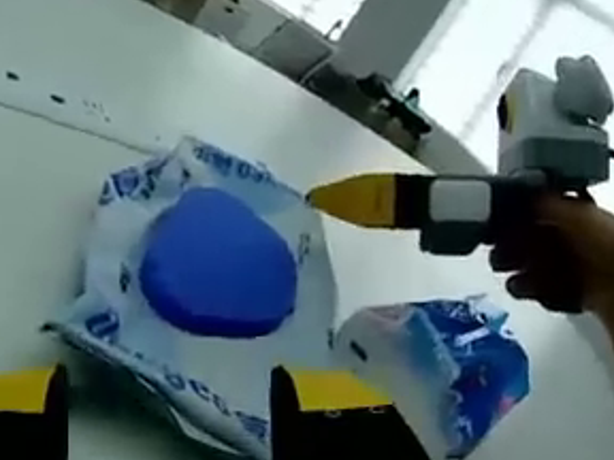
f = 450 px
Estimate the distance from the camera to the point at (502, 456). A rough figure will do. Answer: around 28 cm
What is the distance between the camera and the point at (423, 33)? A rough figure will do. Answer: around 247 cm
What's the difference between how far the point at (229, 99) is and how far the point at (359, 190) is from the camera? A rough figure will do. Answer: around 24 cm
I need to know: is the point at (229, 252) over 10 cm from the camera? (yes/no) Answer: yes
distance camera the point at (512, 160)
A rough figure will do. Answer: around 24 cm
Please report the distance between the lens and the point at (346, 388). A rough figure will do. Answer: around 11 cm
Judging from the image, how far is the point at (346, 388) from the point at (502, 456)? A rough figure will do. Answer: around 26 cm
